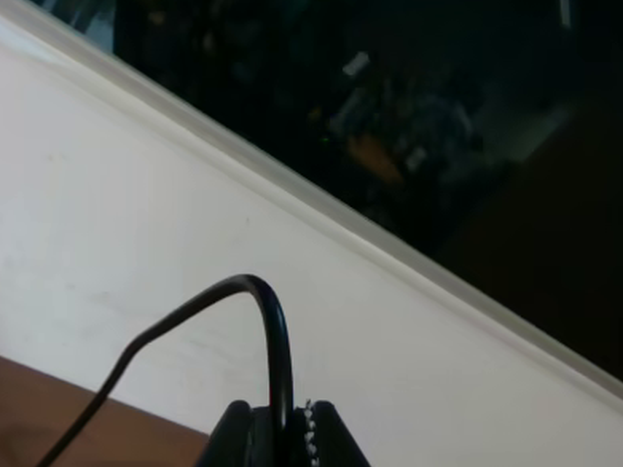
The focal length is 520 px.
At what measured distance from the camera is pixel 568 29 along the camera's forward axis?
2.108 ft

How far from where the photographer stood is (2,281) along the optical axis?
0.54 metres

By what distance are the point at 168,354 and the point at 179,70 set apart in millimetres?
338

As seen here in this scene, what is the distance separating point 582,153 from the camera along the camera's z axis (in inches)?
28.62

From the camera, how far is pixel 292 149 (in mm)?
652

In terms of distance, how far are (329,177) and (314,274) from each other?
0.481 feet

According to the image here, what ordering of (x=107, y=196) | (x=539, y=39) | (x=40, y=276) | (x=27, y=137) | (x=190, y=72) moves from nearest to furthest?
(x=27, y=137), (x=107, y=196), (x=40, y=276), (x=190, y=72), (x=539, y=39)

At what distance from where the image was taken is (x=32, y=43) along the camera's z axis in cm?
42.9

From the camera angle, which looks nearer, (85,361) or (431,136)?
(85,361)

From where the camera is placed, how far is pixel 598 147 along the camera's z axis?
0.72 m

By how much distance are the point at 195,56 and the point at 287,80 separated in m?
0.11

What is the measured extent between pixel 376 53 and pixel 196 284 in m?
0.35

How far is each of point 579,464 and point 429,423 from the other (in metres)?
0.32

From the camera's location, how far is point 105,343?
607mm

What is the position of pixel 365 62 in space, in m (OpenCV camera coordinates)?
(0.064, -0.205, 0.632)

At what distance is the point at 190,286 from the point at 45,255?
0.516ft

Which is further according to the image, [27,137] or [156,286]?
[156,286]

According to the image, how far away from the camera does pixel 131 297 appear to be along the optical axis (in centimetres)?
57.7

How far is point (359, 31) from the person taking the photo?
24.28 inches

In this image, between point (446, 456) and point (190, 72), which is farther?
point (446, 456)

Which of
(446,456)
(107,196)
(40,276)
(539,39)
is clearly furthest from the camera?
(446,456)

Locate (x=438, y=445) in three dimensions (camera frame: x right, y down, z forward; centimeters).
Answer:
(19.6, 32.8, 80.1)

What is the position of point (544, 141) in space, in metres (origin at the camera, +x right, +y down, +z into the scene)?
(0.309, -0.123, 0.710)
